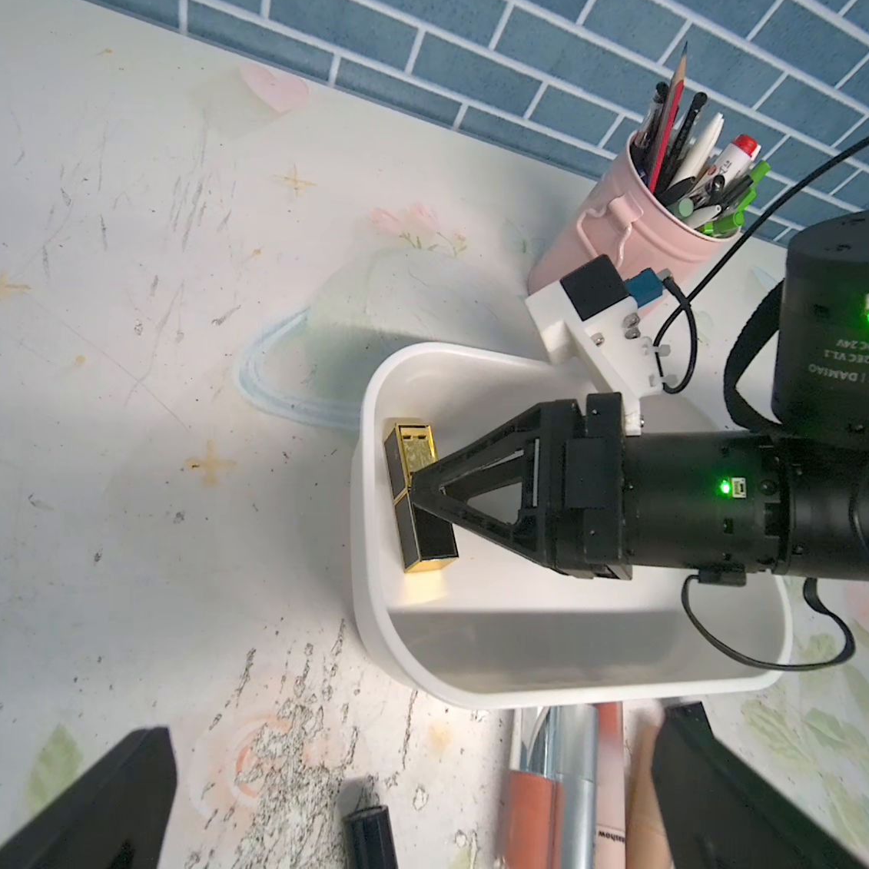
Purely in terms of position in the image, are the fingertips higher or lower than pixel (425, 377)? lower
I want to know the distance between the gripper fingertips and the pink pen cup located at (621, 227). 13 in
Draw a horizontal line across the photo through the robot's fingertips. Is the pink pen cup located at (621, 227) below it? no
